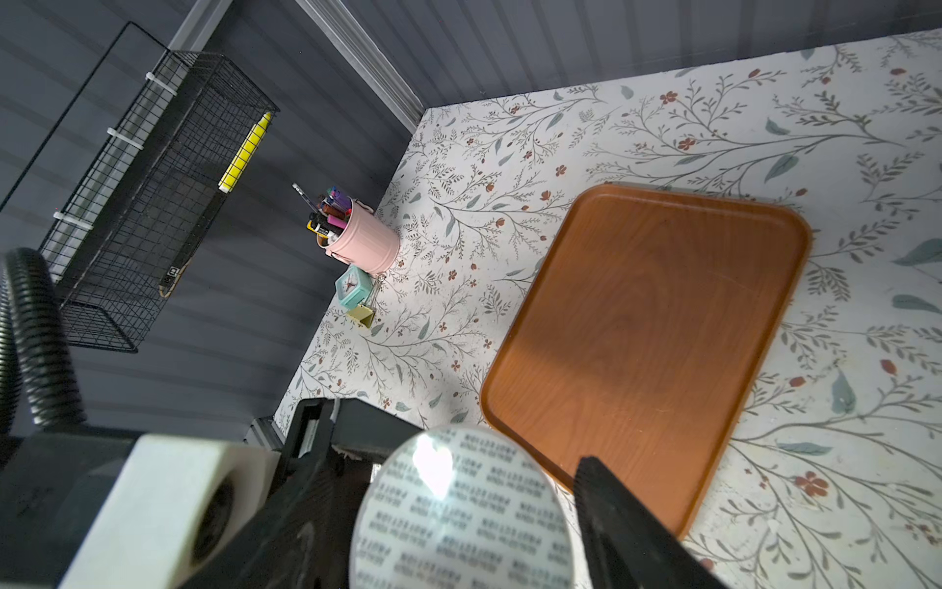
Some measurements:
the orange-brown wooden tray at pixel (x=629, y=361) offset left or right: 0.170 m right
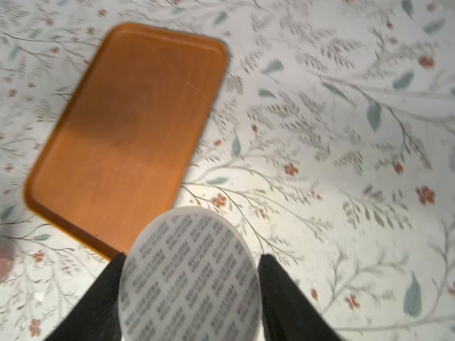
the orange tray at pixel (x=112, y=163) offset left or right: 0.119 m left
